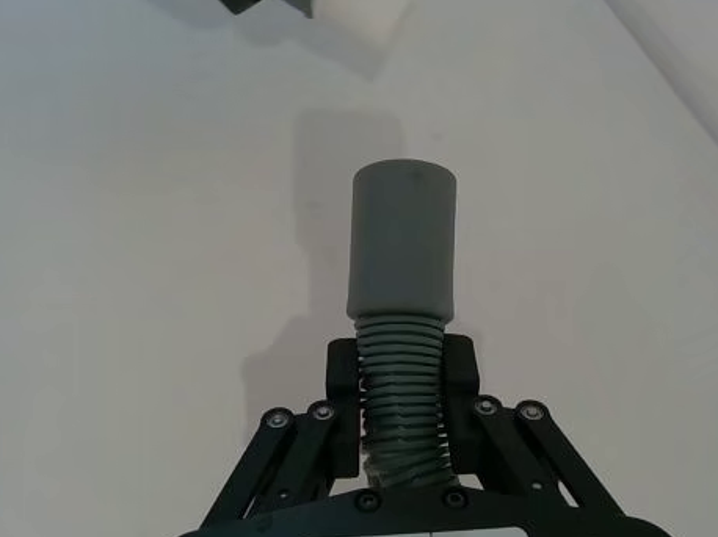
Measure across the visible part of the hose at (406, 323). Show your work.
True size ~ 2.4 cm
Edges: (354, 323), (444, 324)
Apparent size = sqrt((444 - 354)**2 + (324 - 323)**2) = 90 px
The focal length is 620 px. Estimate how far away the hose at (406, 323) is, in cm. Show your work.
Depth = focal length * true size / apparent size = 620 * 2.4 / 90 = 16.5 cm
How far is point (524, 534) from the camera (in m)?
0.106
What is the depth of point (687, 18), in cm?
35.0
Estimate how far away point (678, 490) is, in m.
0.260
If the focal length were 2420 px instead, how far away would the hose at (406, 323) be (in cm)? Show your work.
Depth = focal length * true size / apparent size = 2420 * 2.4 / 90 = 64.5 cm
